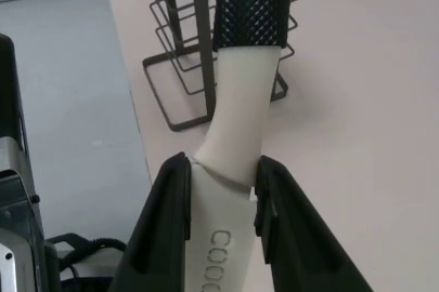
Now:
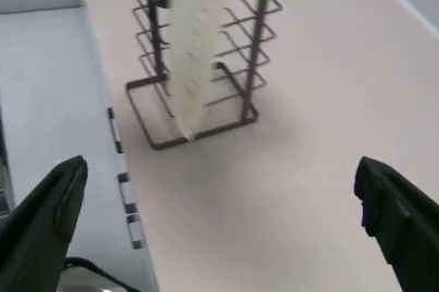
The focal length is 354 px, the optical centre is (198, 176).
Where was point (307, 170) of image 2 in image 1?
[341, 149]
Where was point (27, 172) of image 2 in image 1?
[63, 154]
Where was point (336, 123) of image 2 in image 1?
[377, 95]
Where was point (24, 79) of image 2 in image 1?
[58, 62]
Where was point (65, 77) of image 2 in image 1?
[97, 57]
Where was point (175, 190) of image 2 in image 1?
hidden
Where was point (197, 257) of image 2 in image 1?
hidden
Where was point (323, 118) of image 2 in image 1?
[362, 90]
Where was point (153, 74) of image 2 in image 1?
[169, 48]
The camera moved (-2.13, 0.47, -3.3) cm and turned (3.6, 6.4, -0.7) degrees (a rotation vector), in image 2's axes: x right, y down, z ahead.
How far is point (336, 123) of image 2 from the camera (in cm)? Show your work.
Same point in image 1: (377, 95)
Lens distortion: small
Corrected for the turn = (377, 95) rotated by (-3.6, -6.4, 0.7) degrees = (329, 123)
Shift in x = 329 - 336 = -7 px, too small to triangulate
Depth ≈ 47.2 cm
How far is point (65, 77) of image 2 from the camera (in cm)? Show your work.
Same point in image 1: (97, 57)
Lens distortion: small
Corrected for the turn = (97, 57) rotated by (-3.6, -6.4, 0.7) degrees = (56, 76)
Shift in x = 56 - 65 = -9 px, too small to triangulate
Depth ≈ 148.9 cm
